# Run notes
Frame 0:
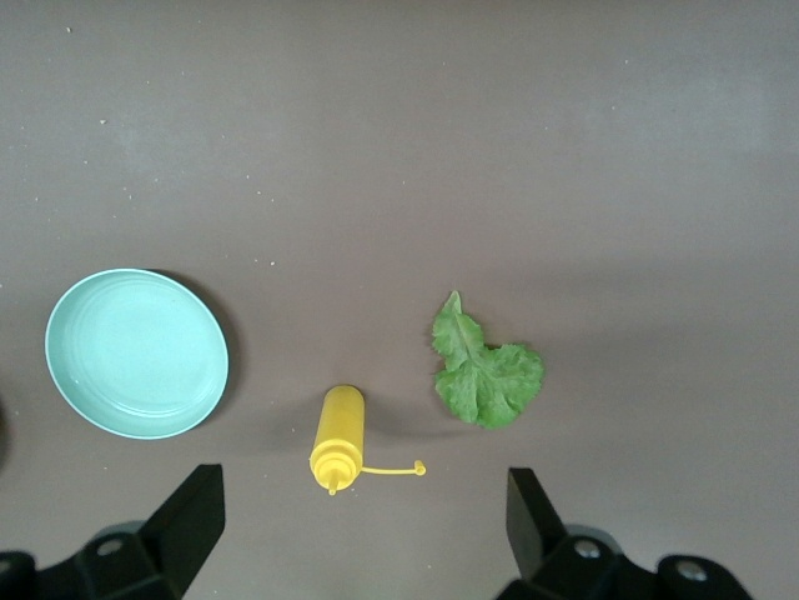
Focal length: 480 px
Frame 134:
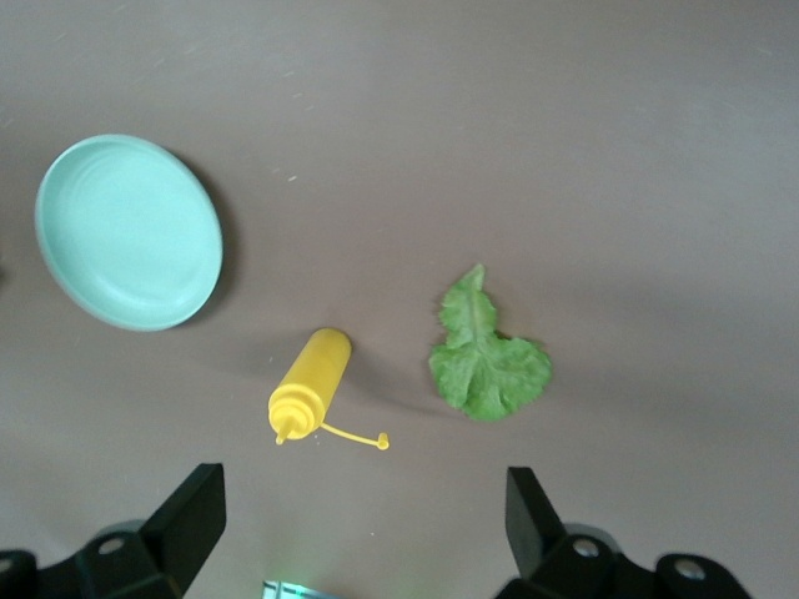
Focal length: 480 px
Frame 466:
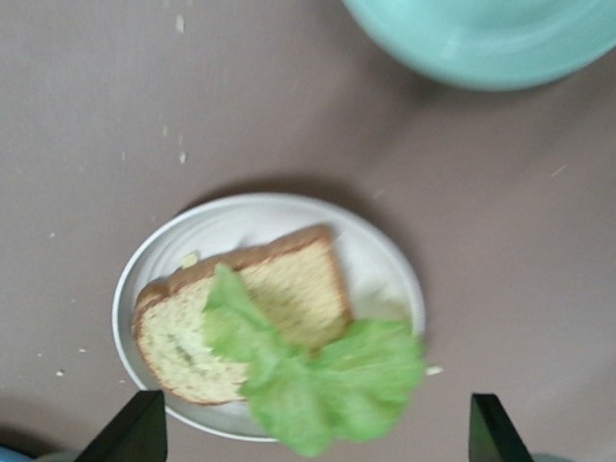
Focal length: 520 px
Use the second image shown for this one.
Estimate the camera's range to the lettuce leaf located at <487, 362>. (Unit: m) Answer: 0.501 m
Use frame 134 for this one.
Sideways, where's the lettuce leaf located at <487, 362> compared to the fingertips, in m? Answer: right 0.102 m
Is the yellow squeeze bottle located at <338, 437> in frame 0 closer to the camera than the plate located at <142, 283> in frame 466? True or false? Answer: false
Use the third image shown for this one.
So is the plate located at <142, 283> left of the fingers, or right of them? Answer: left
